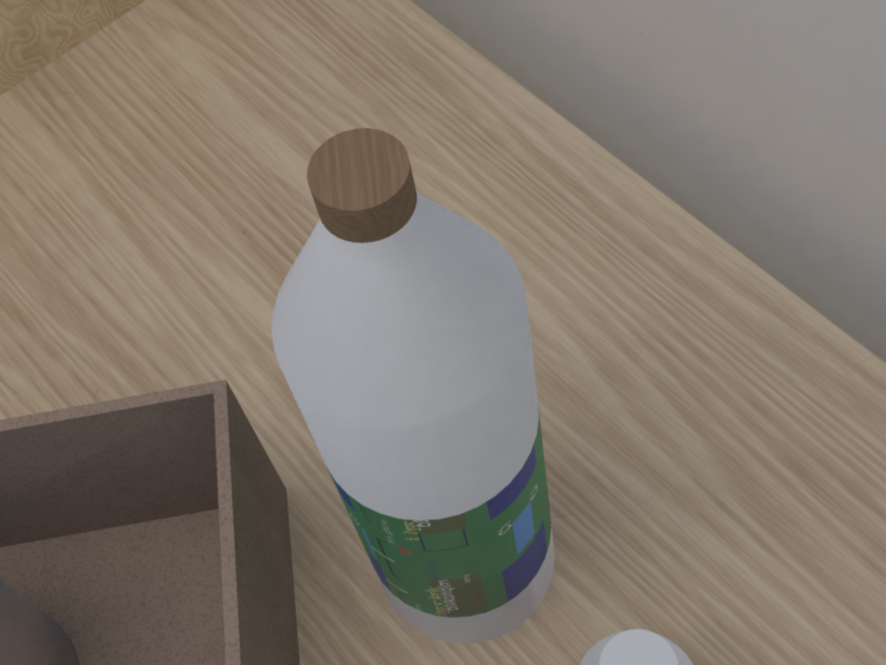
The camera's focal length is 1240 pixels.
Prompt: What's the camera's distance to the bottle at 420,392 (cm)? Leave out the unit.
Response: 39.4

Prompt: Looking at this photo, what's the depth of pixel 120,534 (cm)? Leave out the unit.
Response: 64.6

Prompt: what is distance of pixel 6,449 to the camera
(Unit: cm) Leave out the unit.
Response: 56.4

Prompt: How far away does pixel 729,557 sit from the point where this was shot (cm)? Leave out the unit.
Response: 60.5

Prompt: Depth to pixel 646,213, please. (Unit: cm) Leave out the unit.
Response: 71.5

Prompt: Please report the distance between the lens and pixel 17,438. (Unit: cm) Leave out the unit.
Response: 55.7

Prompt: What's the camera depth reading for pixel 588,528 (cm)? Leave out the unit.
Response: 62.1

